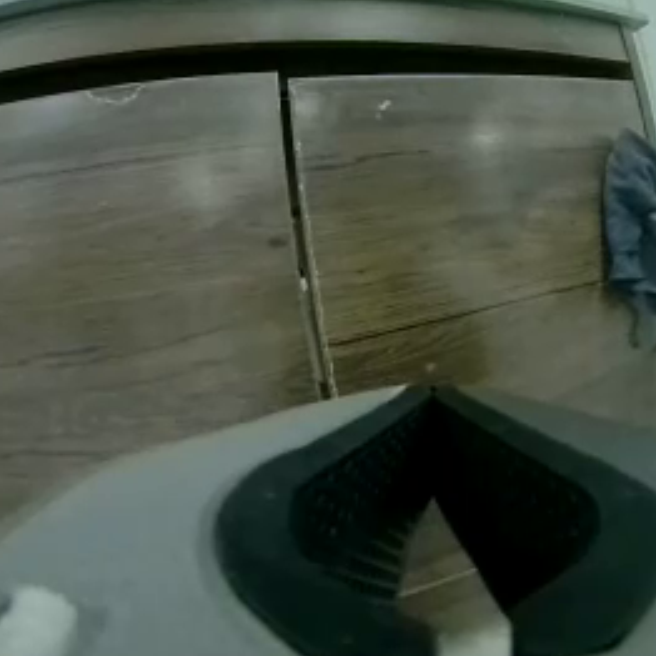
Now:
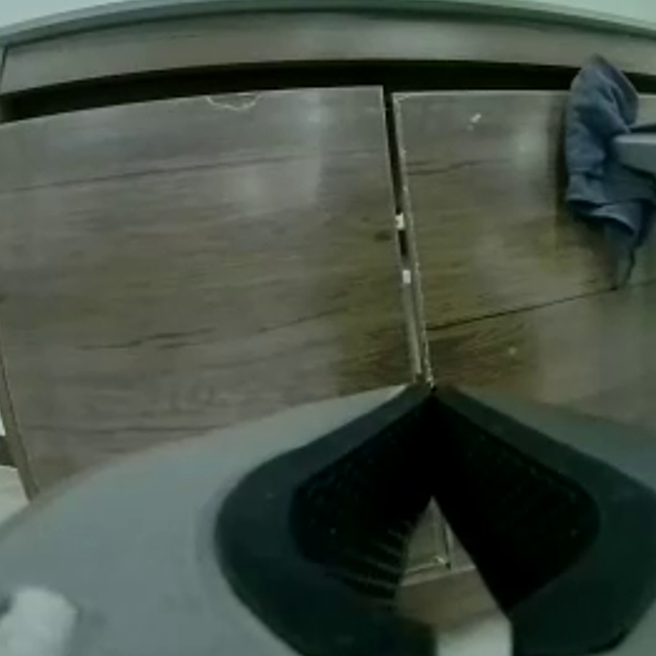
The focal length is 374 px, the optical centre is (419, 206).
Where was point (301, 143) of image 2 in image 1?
[185, 139]
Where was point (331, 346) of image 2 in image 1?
[225, 366]
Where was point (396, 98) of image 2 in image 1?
[293, 85]
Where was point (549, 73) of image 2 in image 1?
[474, 55]
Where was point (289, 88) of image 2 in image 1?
[173, 78]
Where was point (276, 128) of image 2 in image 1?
[158, 123]
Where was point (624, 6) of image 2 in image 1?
out of view
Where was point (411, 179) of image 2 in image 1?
[309, 175]
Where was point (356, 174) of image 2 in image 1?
[245, 172]
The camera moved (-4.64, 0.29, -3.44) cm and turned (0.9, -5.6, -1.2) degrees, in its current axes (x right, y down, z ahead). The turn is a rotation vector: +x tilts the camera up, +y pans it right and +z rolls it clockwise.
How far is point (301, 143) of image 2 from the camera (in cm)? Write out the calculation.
In image 1: (185, 139)
Lens distortion: too large to triangulate
Depth by eye ~ 29.2 cm
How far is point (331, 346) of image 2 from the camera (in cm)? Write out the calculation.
In image 1: (225, 366)
Lens distortion: too large to triangulate
Depth by eye ~ 28.1 cm
